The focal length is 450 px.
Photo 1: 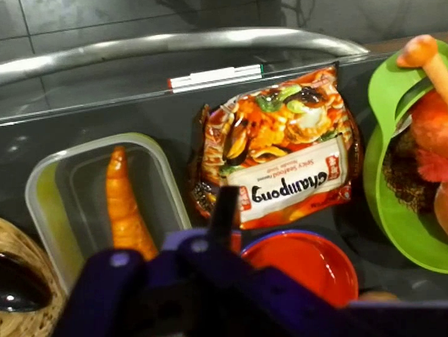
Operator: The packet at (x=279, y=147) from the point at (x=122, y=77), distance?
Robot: The segment joining the packet at (x=279, y=147) and the point at (x=122, y=77) has a length of 706 mm.
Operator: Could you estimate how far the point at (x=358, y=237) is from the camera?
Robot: The point at (x=358, y=237) appears at a camera distance of 480 mm.
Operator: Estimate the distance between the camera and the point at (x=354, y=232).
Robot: From the viewpoint of this photo, the point at (x=354, y=232) is 479 mm away.
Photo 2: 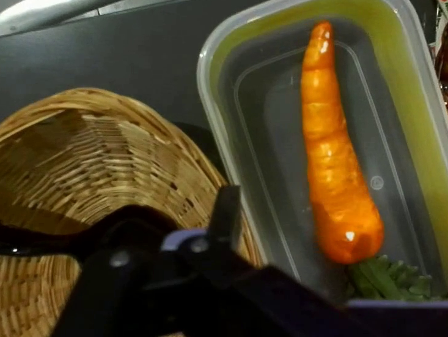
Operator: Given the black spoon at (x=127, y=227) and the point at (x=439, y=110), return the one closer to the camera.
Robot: Between the black spoon at (x=127, y=227) and the point at (x=439, y=110), the one that comes first in depth is the point at (x=439, y=110).
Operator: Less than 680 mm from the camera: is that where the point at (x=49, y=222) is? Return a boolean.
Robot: True
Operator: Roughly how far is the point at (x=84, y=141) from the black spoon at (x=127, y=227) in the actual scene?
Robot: In the real scene, the point at (x=84, y=141) and the black spoon at (x=127, y=227) are separated by 56 mm, point to point.
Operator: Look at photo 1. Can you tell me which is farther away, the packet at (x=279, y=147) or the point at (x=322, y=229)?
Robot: Depth comparison of the packet at (x=279, y=147) and the point at (x=322, y=229): the farther is the point at (x=322, y=229).
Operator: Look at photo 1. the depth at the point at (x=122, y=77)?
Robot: The point at (x=122, y=77) lies at roughly 1030 mm from the camera.
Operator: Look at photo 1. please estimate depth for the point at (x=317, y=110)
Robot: The distance from the camera to the point at (x=317, y=110) is 406 mm.
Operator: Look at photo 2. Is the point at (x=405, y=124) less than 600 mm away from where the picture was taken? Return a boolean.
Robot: True
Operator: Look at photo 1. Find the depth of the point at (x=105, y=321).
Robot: The point at (x=105, y=321) lies at roughly 92 mm from the camera.
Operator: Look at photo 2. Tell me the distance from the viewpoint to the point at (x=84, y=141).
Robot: Looking through the camera, the point at (x=84, y=141) is about 249 mm away.
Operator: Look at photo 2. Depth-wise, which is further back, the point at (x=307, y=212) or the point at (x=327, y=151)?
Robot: Looking at the point at (x=307, y=212) and the point at (x=327, y=151), the one further back is the point at (x=307, y=212).
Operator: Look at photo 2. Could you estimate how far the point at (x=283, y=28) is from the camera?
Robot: The point at (x=283, y=28) sits 269 mm from the camera.
